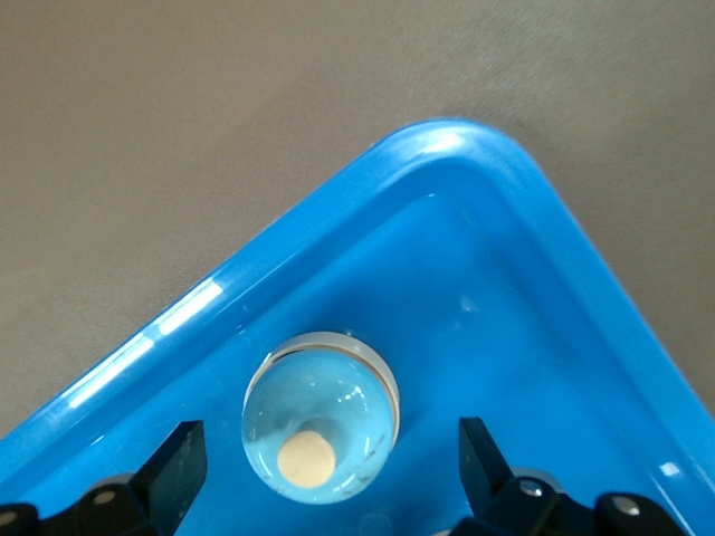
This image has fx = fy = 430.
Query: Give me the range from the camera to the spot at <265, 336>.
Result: The depth is 182 millimeters.
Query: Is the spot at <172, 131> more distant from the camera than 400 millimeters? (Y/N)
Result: N.
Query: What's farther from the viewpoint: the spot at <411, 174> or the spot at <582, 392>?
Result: the spot at <582, 392>
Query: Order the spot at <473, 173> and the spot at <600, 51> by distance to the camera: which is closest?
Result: The spot at <473, 173> is the nearer one.
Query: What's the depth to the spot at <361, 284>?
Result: Its depth is about 178 millimeters.
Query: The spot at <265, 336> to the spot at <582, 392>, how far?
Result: Close to 135 millimeters.
